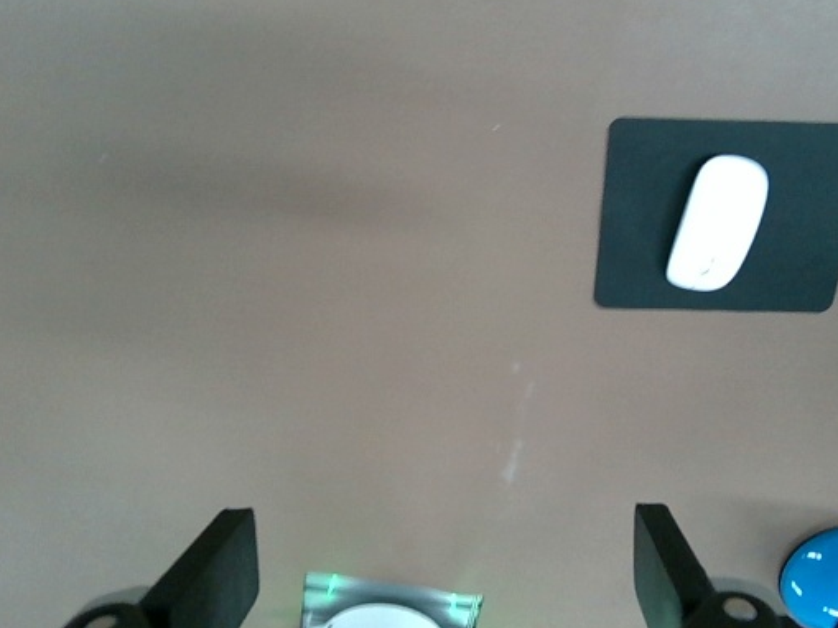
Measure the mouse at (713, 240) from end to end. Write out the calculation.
Real size ~ 11.0 cm
Edge pixels: (697, 290), (742, 155)
Size in pixels = sqrt((742 - 697)**2 + (290 - 155)**2) = 142 px
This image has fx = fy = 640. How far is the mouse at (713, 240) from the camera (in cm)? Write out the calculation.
Distance from the camera = focal length * real size / size in pixels = 640 * 11.0 / 142 = 49.6 cm
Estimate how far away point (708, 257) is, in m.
0.503
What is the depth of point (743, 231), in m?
0.495
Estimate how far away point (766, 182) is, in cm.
48.7
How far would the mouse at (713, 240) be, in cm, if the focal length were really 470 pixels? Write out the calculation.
Distance from the camera = focal length * real size / size in pixels = 470 * 11.0 / 142 = 36.4 cm
